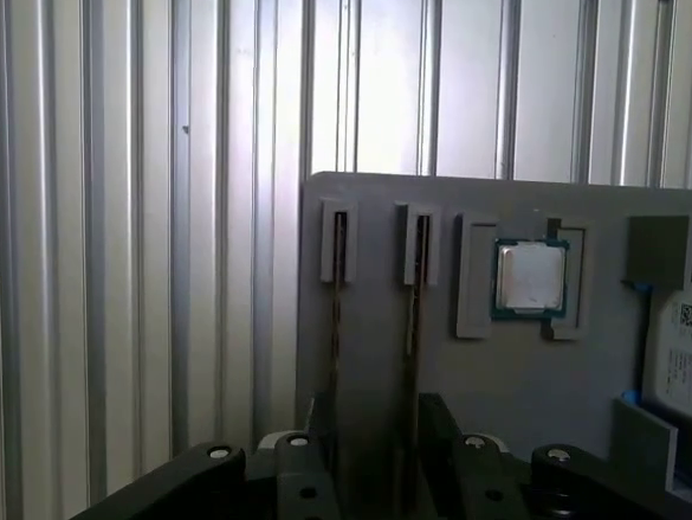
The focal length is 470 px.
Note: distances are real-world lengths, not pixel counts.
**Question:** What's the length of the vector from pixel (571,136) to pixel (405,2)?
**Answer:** approx. 10.5 centimeters

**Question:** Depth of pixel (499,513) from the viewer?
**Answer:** approx. 8.2 centimeters

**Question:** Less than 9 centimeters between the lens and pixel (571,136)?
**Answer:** no

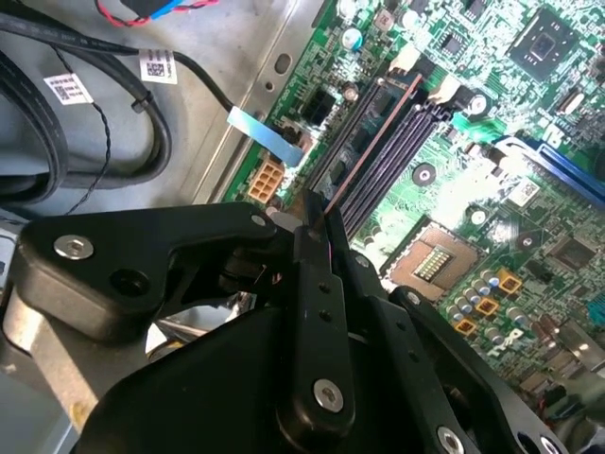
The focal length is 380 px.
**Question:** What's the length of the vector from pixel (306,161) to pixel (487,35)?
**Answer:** approx. 9.3 centimeters

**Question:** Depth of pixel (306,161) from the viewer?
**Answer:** approx. 17.4 centimeters

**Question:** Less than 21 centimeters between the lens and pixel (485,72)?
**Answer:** yes

